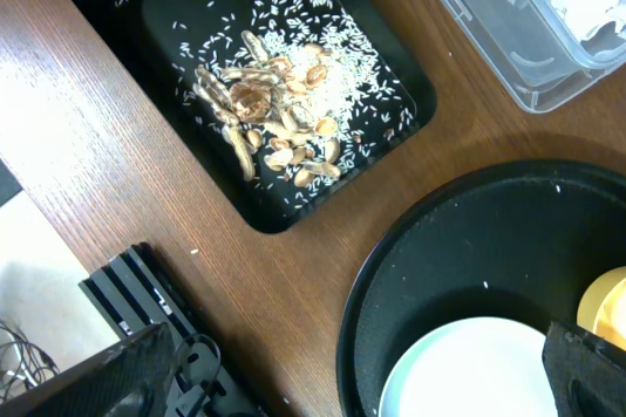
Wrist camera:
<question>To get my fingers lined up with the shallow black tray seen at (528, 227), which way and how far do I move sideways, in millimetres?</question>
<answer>153 to the right</answer>
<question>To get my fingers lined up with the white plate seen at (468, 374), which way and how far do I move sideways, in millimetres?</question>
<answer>99 to the right</answer>
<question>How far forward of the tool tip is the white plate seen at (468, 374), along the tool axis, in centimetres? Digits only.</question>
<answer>18.1</answer>
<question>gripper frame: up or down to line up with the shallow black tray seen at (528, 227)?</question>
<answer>down</answer>
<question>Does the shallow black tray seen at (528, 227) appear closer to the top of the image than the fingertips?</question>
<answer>yes</answer>
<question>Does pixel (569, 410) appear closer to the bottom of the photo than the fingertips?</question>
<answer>yes</answer>
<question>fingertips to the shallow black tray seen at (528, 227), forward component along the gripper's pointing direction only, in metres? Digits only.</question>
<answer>0.239</answer>
